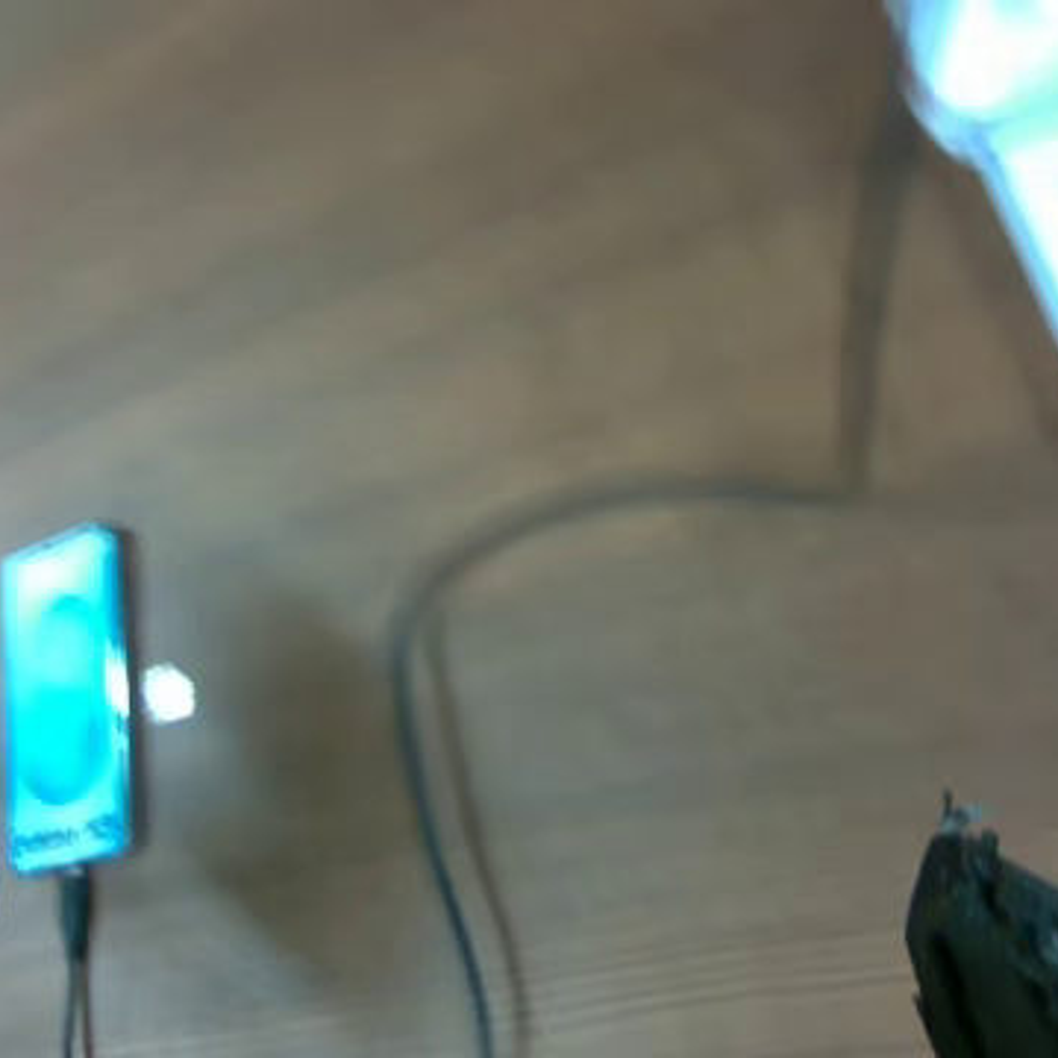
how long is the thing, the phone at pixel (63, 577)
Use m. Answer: The true length of the phone at pixel (63, 577), not its pixel size, is 0.148 m.
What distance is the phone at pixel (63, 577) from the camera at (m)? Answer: The scene depth at the phone at pixel (63, 577) is 0.438 m.
